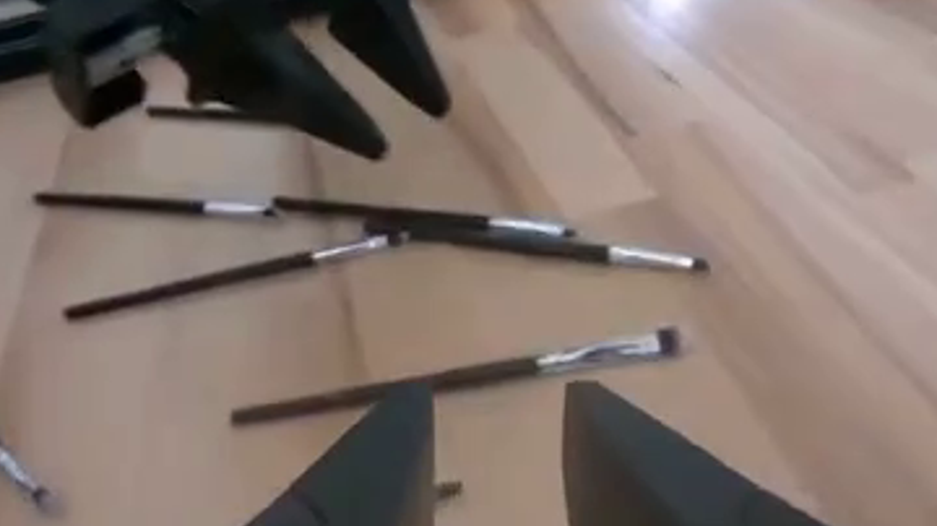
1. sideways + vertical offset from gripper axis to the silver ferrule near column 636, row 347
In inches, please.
2.4 inches right; 2.6 inches down.
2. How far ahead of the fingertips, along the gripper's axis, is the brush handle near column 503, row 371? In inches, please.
About 6.2 inches.
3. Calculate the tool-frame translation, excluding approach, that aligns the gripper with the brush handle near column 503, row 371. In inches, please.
0.6 inches right; 2.9 inches down.
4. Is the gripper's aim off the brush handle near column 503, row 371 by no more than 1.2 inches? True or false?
False.
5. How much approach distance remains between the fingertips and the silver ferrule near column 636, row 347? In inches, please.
About 6.3 inches.
